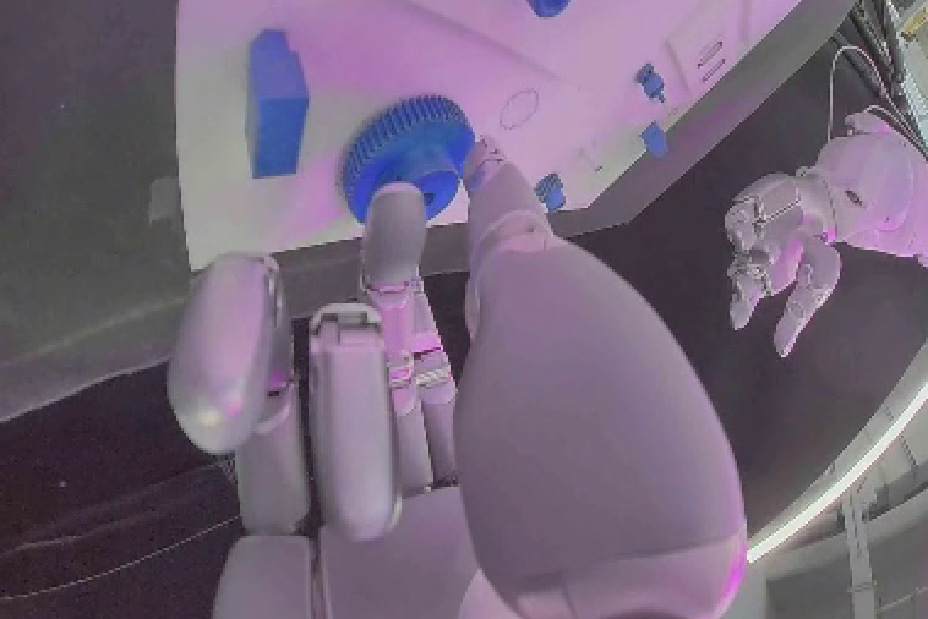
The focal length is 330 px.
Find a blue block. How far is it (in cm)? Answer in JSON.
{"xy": [277, 101], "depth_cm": 5.7}
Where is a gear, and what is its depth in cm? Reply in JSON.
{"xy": [405, 152], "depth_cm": 11.8}
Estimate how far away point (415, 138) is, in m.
0.116
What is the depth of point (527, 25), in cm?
10.0
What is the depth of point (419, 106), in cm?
11.4
